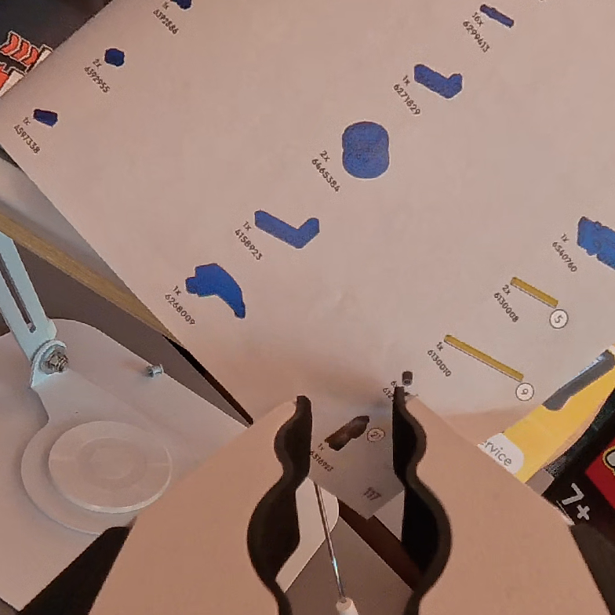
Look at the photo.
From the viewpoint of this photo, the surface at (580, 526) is 8.6 centimetres away.
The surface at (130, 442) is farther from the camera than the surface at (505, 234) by 19.6 centimetres.
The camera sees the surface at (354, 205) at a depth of 15.6 centimetres.
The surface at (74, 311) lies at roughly 44.3 centimetres from the camera.
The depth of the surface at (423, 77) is 16.1 centimetres.
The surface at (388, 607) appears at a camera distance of 31.5 centimetres.
